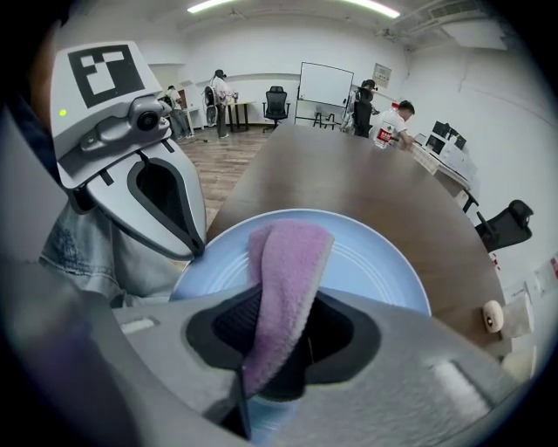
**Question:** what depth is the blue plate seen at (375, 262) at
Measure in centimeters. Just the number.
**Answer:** 13.4

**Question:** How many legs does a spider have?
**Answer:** A spider has eight legs.

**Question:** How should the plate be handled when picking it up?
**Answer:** Grip the rim and keep it level

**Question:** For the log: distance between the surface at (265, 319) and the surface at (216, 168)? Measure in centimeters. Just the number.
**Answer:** 220.8

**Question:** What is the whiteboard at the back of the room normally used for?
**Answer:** Writing and drawing

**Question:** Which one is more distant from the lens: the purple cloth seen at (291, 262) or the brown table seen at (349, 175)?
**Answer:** brown table

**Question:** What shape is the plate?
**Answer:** The plate is round.

